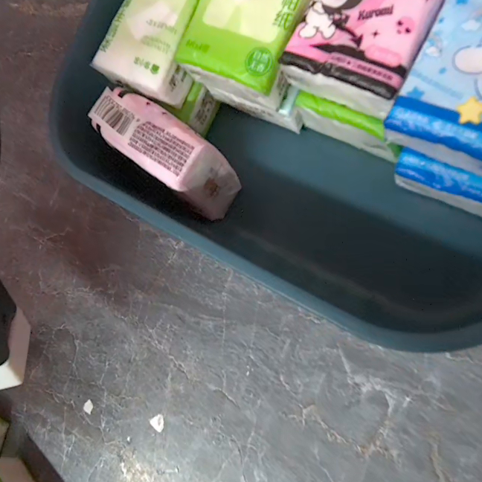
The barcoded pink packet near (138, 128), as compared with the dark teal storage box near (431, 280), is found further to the left in the image.
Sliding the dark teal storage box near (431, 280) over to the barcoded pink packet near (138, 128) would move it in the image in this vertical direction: up.
